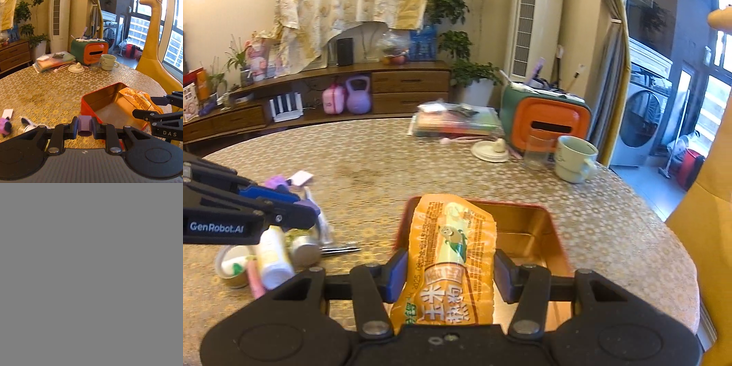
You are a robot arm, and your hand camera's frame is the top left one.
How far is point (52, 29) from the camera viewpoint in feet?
4.556

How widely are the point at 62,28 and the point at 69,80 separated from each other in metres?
1.399

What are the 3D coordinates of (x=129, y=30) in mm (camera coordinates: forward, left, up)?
(2458, -1073, 1705)

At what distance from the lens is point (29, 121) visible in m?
0.245

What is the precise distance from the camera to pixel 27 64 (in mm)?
1370

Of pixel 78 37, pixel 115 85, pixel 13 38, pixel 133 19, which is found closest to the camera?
pixel 115 85

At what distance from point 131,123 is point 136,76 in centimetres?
35.3

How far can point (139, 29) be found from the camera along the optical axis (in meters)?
2.296

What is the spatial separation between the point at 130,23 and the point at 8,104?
10.268 ft

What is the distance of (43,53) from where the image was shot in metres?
1.521

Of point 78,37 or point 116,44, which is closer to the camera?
point 78,37

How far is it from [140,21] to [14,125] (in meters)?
3.161

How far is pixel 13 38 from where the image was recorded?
3.855ft

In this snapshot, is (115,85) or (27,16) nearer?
(115,85)

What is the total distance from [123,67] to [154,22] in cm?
63.1

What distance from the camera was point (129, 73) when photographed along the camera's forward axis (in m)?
0.598

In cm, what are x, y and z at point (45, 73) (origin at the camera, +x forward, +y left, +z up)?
(50.3, 23.4, 9.4)

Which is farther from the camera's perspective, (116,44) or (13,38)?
(116,44)

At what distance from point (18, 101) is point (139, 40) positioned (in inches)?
119.13

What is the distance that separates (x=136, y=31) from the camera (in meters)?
2.359

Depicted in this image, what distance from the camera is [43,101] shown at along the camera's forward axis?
0.357 meters

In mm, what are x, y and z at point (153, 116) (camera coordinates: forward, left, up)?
(141, -98, -37)

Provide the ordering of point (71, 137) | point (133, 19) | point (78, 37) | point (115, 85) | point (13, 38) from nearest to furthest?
point (71, 137) → point (115, 85) → point (78, 37) → point (13, 38) → point (133, 19)
